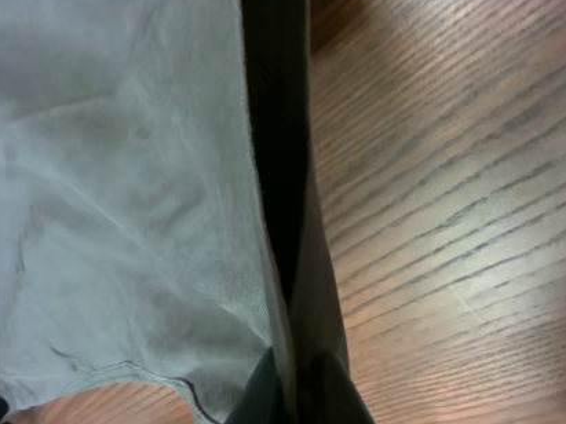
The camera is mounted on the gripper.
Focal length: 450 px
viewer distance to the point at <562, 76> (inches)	5.9
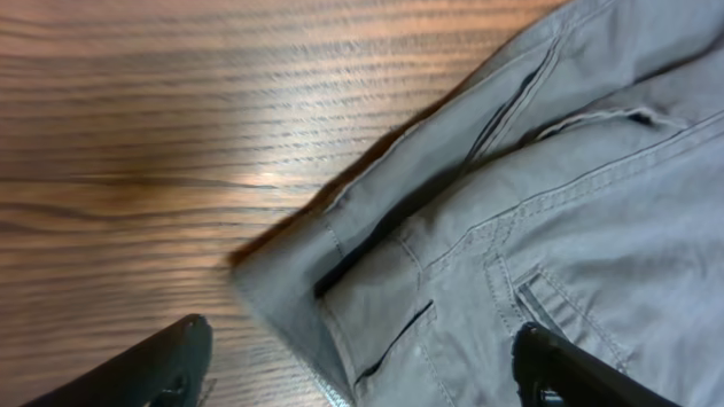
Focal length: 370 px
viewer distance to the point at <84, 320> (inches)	5.4
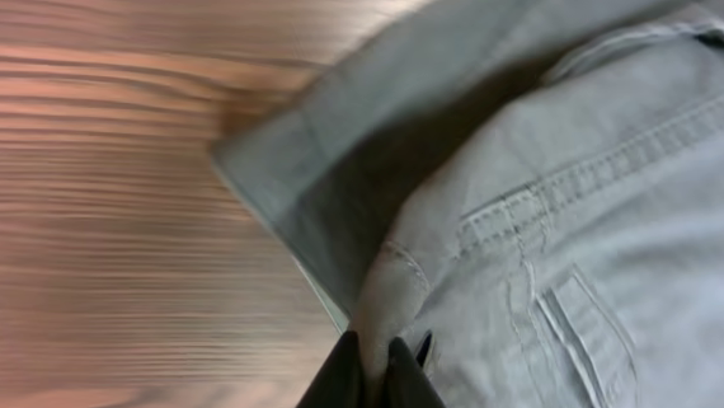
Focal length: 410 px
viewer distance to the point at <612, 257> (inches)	8.7
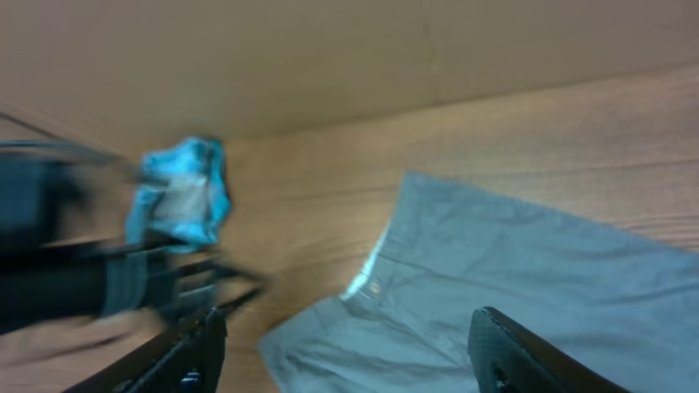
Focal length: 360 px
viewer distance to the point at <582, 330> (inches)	18.0
